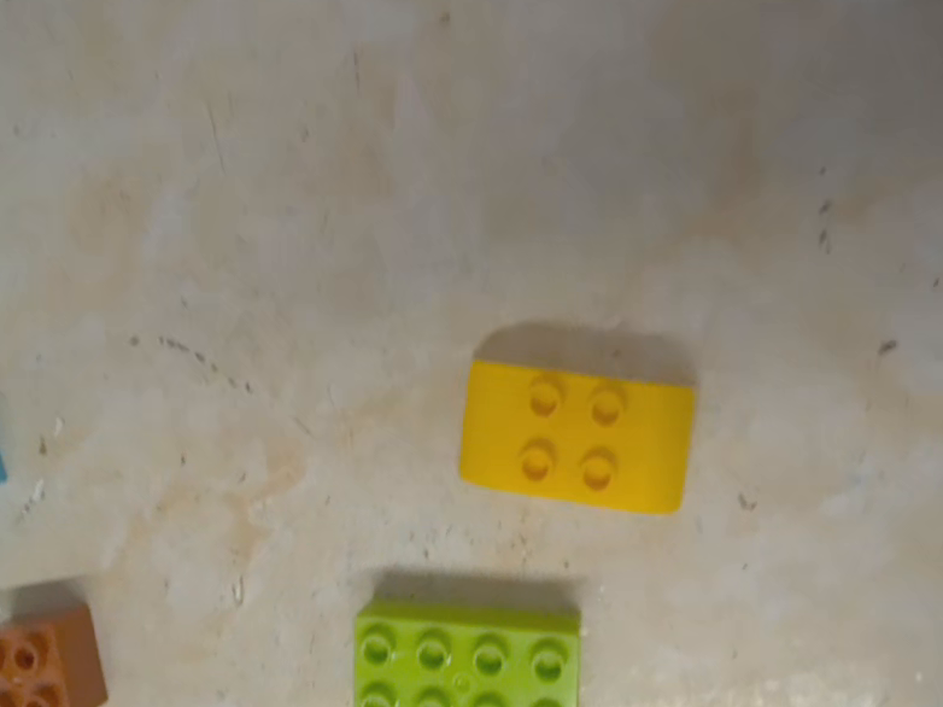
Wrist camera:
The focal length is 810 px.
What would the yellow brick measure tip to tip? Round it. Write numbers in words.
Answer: Six centimetres.
